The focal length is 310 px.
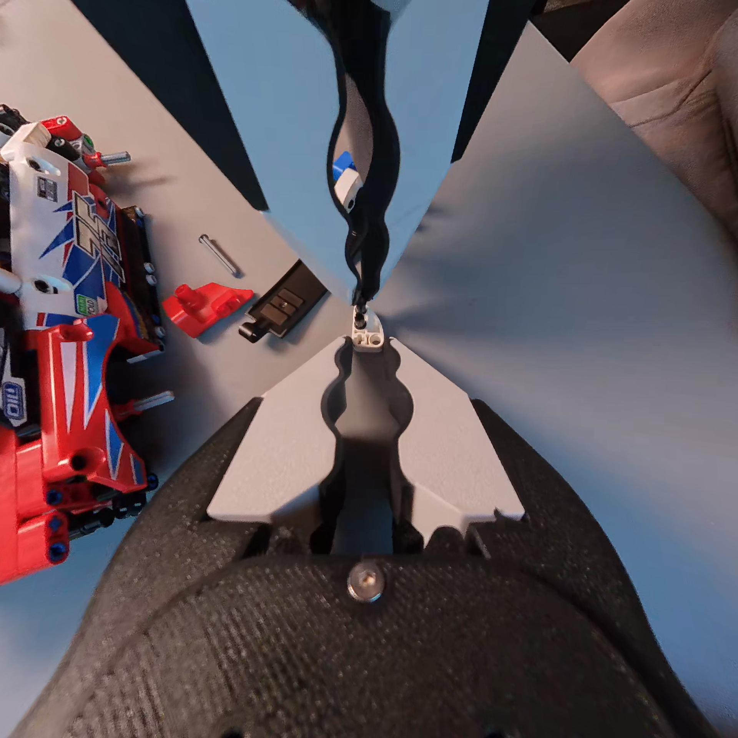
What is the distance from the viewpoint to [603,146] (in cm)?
19.1

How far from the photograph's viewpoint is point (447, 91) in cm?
8.0

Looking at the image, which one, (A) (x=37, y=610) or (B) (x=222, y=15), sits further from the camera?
(A) (x=37, y=610)

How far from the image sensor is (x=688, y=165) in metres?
0.179

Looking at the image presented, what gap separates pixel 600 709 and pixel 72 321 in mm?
178

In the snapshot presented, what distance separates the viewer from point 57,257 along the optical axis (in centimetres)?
12.7

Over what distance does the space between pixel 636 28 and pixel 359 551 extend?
0.370 metres

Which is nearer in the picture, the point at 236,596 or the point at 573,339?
the point at 236,596

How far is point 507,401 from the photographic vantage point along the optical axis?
148 millimetres

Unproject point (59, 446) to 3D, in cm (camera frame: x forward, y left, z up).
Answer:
(9.9, 9.9, -2.5)

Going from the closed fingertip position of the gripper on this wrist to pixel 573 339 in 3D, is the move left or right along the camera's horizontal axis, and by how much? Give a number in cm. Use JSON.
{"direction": "right", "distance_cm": 10.3}

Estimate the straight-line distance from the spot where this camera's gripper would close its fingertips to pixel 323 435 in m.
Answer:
0.078

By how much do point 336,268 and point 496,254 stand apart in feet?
0.345

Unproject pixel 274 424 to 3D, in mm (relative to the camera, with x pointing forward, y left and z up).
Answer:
(86, 26, -15)

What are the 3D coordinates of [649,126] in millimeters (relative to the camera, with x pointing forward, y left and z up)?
(196, -177, 153)

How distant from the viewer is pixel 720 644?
0.388 ft

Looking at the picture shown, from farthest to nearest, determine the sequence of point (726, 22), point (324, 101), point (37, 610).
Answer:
point (726, 22) > point (37, 610) > point (324, 101)

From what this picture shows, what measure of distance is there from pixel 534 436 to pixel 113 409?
0.185 m

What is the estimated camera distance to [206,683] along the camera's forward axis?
0.131 ft

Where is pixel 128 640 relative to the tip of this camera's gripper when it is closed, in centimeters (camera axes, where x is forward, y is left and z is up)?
(-10.6, 3.6, -5.5)

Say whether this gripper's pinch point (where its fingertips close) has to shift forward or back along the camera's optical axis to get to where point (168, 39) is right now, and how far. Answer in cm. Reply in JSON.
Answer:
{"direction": "back", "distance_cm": 9.7}

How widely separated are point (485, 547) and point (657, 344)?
0.528 ft

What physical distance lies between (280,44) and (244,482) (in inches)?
3.57

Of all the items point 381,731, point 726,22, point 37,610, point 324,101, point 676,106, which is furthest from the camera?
point 676,106

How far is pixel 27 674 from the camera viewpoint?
0.120 m

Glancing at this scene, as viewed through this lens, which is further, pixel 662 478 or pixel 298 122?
pixel 662 478

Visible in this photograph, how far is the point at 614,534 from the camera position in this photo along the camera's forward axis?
0.130 m
